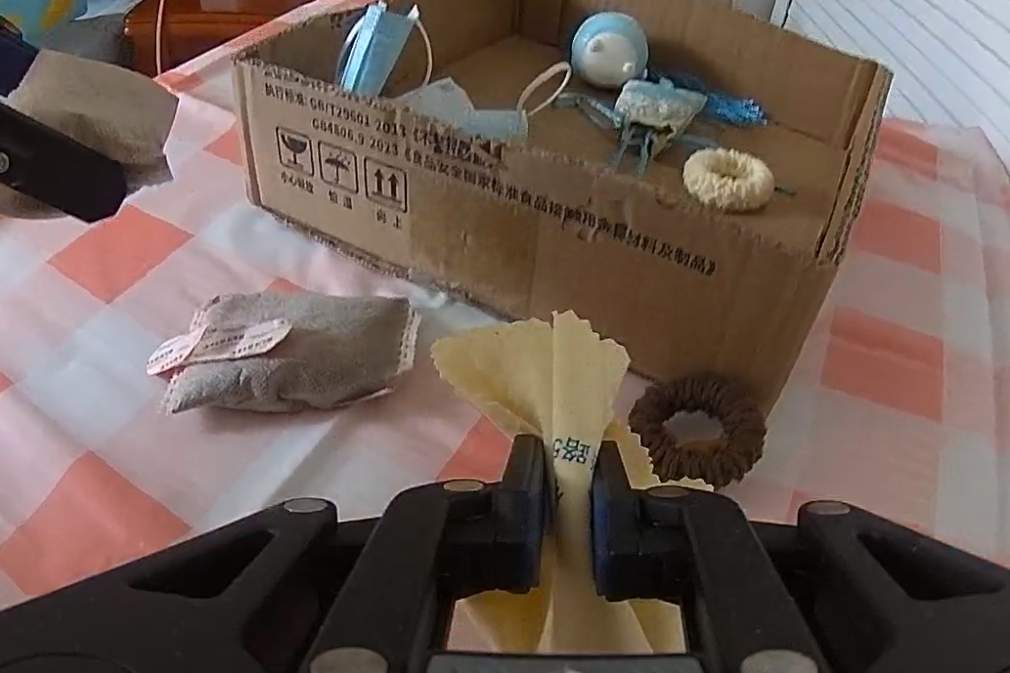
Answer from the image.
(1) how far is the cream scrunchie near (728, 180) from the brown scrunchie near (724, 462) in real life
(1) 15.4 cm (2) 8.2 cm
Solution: 1
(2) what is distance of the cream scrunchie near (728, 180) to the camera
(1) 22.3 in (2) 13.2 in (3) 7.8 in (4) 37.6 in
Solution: 2
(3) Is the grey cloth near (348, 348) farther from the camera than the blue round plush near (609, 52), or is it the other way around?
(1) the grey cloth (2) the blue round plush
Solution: 2
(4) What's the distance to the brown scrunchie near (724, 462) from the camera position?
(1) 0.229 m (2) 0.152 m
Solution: 1
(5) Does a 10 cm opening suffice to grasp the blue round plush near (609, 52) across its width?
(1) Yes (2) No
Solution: 1
